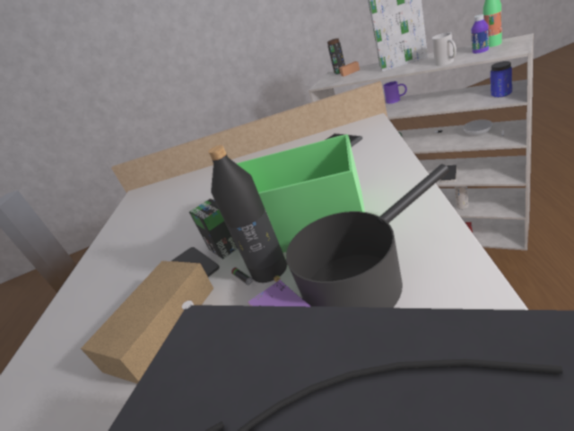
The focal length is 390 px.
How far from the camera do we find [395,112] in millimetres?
1692

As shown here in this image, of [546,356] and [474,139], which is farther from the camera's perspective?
[474,139]

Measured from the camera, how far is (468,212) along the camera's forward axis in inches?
71.06

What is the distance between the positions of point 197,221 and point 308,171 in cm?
31.4

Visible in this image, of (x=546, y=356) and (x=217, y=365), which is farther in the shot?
(x=217, y=365)

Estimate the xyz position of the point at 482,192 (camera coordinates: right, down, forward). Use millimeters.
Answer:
(958, -112, 1894)

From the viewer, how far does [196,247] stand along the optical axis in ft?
3.508

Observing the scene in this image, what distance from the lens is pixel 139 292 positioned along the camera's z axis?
835mm

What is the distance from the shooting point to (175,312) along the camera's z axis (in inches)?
31.14

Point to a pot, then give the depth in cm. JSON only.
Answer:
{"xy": [352, 255], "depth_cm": 83.3}

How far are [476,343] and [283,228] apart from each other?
600 millimetres

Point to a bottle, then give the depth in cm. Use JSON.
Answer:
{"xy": [246, 217], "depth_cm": 76.4}

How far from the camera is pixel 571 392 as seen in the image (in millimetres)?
262

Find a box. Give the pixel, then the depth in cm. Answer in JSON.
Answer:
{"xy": [146, 320], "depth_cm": 74.9}

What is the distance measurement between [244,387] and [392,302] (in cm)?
40.5

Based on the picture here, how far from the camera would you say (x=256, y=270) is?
0.837 metres

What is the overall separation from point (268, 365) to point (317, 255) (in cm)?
46.9

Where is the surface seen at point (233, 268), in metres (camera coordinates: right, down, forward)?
(-0.125, 0.125, 0.902)

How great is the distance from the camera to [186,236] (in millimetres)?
1137

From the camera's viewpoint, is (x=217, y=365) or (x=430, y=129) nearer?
(x=217, y=365)
